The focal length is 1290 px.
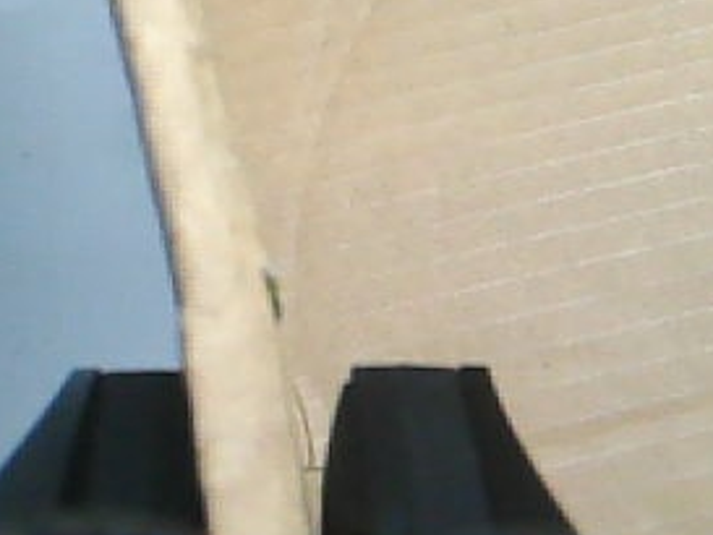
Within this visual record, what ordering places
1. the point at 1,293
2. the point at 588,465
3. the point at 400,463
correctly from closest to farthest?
the point at 400,463, the point at 588,465, the point at 1,293

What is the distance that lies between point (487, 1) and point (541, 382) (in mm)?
89

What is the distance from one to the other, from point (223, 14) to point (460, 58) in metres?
0.058

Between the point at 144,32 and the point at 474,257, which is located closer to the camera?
the point at 144,32

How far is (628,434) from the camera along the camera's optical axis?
0.287 metres

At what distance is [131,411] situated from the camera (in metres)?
0.110

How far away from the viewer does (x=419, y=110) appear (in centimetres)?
30.1

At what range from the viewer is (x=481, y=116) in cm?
29.8

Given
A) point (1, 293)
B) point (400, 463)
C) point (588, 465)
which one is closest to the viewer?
point (400, 463)

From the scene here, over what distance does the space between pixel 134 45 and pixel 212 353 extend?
0.095ft

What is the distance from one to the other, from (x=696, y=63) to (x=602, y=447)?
9.1cm

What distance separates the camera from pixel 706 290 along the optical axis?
0.291 m

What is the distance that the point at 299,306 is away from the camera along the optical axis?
306 millimetres

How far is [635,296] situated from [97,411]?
0.645 ft

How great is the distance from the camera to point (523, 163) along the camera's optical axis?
0.296 m

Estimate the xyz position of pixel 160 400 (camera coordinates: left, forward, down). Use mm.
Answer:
(17, 111, 11)

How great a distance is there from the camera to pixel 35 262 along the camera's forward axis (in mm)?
1044

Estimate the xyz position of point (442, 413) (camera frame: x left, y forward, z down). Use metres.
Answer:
(-0.007, 0.107, 0.012)

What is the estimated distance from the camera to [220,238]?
11.1cm

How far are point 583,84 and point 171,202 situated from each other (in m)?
0.204

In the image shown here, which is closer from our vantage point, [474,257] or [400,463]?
[400,463]

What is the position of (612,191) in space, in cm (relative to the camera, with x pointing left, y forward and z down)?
(-5.7, 29.5, -1.7)
